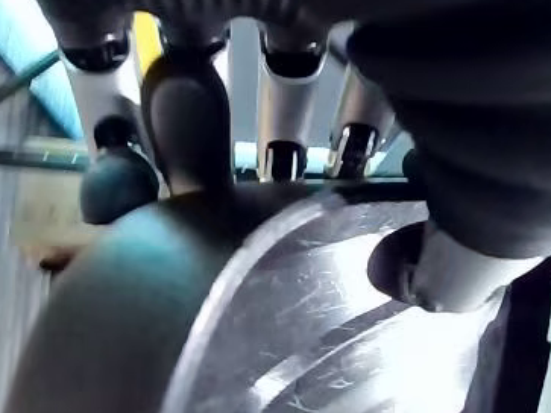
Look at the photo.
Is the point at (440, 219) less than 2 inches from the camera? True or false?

False

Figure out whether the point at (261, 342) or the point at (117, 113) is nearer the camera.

The point at (117, 113)

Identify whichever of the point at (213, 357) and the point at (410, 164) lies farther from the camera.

The point at (213, 357)

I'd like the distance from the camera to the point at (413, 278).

4.5 inches

